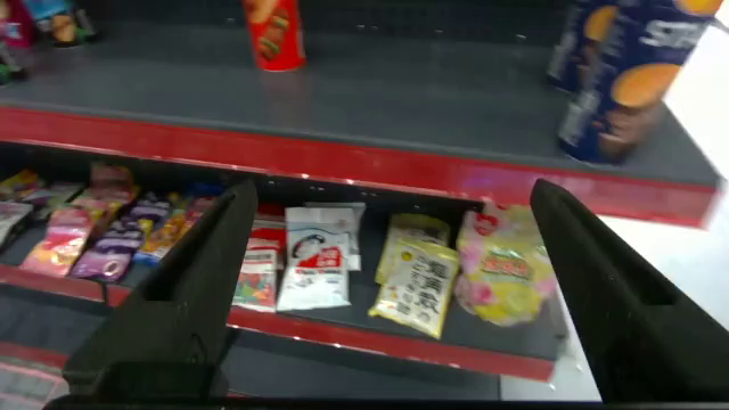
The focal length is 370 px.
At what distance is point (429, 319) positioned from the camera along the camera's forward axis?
69.3 centimetres

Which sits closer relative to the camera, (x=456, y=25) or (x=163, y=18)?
(x=456, y=25)

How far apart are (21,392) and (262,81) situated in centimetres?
123.1

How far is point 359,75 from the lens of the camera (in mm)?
501

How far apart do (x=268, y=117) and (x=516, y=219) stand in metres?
0.435

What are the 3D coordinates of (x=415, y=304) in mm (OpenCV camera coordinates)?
(94, 186, 708)

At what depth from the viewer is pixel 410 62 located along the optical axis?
1.746ft

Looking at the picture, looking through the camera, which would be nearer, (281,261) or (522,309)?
(522,309)

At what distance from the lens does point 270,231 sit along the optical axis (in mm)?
801

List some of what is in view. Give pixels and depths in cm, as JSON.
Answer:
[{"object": "red can", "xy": [273, 32], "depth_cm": 46.8}]

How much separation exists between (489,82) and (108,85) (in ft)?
1.599

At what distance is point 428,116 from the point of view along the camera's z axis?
417 mm

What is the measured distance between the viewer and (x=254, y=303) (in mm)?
714

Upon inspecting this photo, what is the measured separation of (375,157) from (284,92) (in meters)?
0.168

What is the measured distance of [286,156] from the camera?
0.395 meters

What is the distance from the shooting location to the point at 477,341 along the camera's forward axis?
2.238ft

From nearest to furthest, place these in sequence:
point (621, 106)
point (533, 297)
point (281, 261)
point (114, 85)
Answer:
point (621, 106)
point (114, 85)
point (533, 297)
point (281, 261)

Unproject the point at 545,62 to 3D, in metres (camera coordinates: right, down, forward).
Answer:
(0.254, -0.203, 0.531)
